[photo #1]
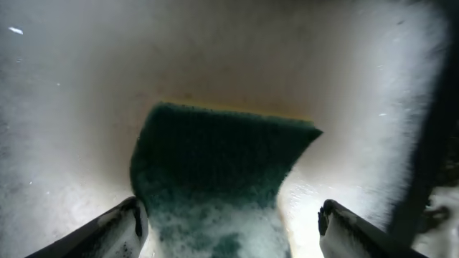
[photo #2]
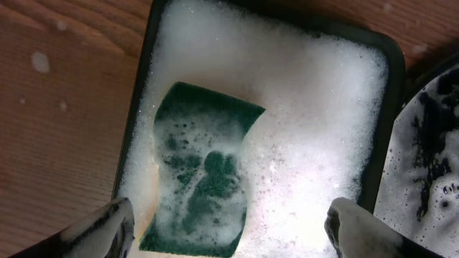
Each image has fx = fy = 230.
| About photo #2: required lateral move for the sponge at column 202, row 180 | left |
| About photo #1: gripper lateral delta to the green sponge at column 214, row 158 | 0.6 centimeters left |
